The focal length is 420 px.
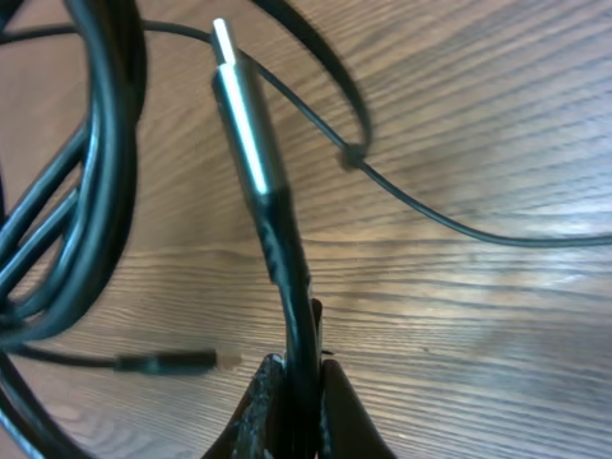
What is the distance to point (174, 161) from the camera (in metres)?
0.363

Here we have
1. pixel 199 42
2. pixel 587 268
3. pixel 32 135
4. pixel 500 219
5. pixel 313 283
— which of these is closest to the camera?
pixel 587 268

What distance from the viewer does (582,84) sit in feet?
0.598

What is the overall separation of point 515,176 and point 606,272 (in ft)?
0.187

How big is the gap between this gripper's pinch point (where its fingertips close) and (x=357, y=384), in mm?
162

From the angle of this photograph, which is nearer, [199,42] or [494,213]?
[494,213]

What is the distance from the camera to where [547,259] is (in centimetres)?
18.8

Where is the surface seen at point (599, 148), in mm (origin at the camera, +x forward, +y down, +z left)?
(177, -36, -129)

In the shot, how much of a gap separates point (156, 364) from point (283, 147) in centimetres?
22.3

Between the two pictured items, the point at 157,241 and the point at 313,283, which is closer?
the point at 313,283

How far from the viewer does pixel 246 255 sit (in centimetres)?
30.4

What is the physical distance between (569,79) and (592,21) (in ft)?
0.087

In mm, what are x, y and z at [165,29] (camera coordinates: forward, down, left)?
(384, -185, 131)

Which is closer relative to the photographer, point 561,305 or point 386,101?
point 561,305

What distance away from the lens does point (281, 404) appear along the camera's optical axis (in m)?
0.071

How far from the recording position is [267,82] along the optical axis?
30.0 centimetres

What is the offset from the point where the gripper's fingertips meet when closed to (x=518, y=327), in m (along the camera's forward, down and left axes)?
(0.099, 0.012, -0.099)

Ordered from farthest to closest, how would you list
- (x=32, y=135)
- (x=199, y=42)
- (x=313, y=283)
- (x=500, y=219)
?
(x=32, y=135), (x=199, y=42), (x=313, y=283), (x=500, y=219)

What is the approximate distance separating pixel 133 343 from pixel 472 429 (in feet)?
0.999

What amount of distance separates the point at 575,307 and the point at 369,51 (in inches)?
7.04

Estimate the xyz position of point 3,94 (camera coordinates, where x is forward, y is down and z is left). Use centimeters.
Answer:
(64.5, -20.9, 47.0)

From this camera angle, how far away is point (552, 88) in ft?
0.621

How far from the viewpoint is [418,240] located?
0.740ft

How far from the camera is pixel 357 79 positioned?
0.833 ft

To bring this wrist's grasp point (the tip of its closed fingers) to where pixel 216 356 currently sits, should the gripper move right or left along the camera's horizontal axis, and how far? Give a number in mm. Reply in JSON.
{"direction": "left", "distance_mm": 70}

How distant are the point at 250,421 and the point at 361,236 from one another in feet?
0.618

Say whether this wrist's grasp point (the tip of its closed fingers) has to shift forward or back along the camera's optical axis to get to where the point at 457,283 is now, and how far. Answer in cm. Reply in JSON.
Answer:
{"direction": "forward", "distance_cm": 11.7}
